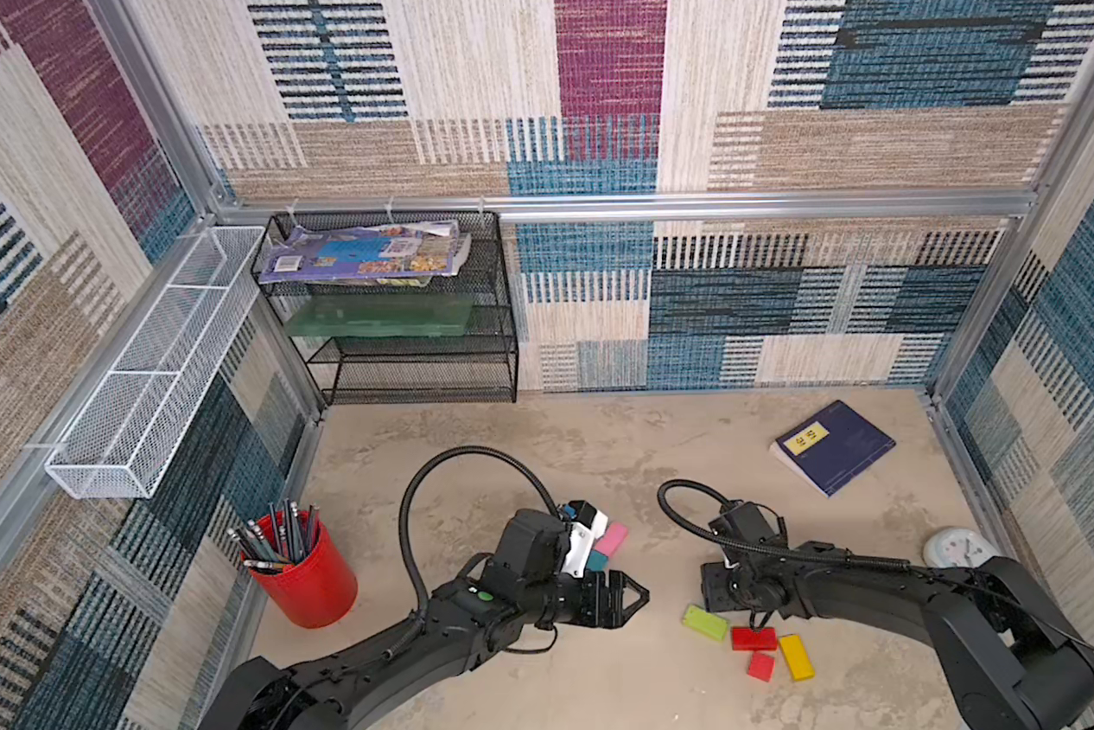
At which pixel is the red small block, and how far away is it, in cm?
(761, 666), 90.5 cm
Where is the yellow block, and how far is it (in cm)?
(799, 662), 90.2 cm
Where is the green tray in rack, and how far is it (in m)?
(408, 316), 1.029 m
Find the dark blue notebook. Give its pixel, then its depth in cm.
(836, 444), 114.8 cm
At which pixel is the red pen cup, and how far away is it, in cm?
(287, 553), 90.3 cm
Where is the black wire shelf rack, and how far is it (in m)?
(378, 307), 1.039 m
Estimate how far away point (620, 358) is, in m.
1.22
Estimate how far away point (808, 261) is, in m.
1.07
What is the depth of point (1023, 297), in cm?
102.9
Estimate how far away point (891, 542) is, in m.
1.03
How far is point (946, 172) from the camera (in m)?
0.95
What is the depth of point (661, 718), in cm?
86.9
